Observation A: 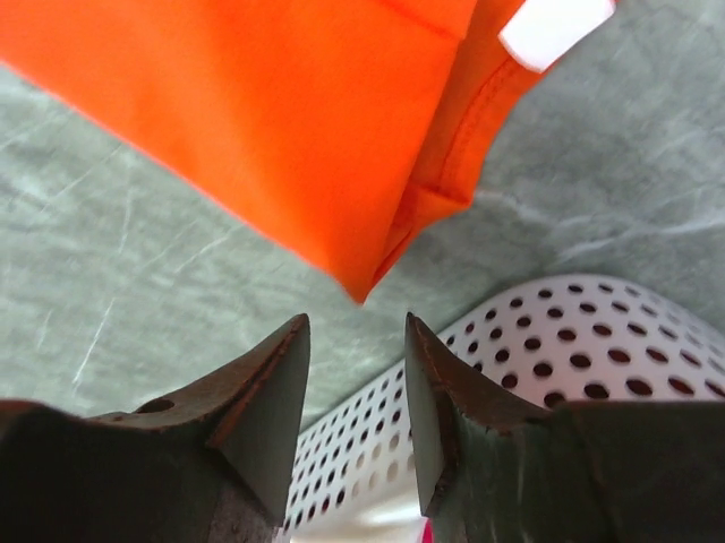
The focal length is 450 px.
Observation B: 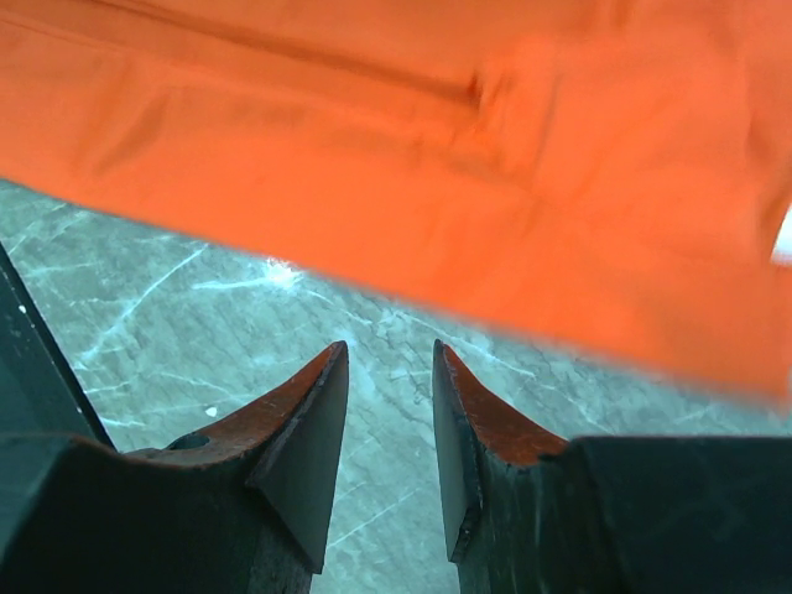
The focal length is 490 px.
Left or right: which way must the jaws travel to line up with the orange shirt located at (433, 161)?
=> right
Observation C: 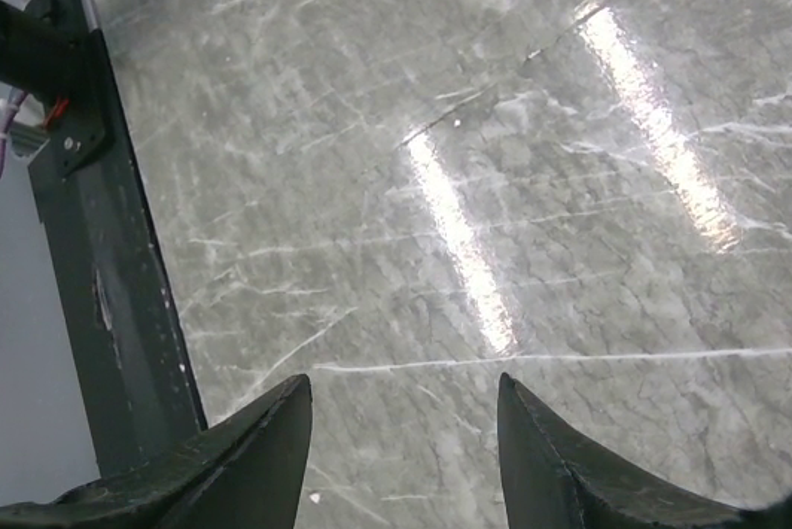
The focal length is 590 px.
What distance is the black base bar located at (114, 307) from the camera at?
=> 0.471 m
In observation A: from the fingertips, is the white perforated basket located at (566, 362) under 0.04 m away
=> no
